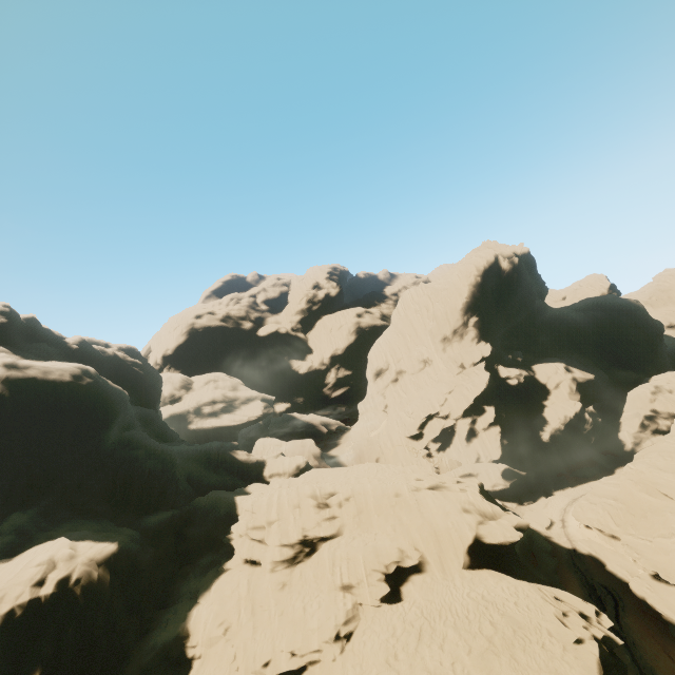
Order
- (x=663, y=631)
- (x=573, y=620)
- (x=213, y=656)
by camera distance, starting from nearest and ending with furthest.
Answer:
1. (x=573, y=620)
2. (x=213, y=656)
3. (x=663, y=631)

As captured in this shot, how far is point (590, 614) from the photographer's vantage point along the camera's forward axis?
17.2 m

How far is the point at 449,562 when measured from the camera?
21.2m

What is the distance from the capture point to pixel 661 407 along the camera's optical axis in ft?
167

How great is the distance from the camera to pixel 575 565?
37688 millimetres

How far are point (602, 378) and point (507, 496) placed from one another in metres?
30.5

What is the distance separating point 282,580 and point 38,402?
2791cm

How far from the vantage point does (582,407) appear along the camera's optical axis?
5716 centimetres

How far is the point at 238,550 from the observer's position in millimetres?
25625

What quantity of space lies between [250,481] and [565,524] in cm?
4299

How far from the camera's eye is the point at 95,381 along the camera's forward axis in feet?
122

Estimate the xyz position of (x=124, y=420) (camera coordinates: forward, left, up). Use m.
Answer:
(42.16, 26.55, -10.34)

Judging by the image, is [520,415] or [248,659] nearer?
[248,659]

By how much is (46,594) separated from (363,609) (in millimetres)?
18186

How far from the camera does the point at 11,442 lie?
94.3 ft

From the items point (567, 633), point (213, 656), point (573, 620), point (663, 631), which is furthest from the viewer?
point (663, 631)

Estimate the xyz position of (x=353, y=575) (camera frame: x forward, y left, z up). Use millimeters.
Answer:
(21625, -1047, -15239)

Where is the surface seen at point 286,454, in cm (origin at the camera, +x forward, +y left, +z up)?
(7088, 1074, -2447)

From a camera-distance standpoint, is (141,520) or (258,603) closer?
(258,603)

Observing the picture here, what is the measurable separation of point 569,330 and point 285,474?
65414 mm

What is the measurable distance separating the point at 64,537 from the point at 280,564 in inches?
611

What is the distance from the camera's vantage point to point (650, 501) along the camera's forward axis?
34375mm
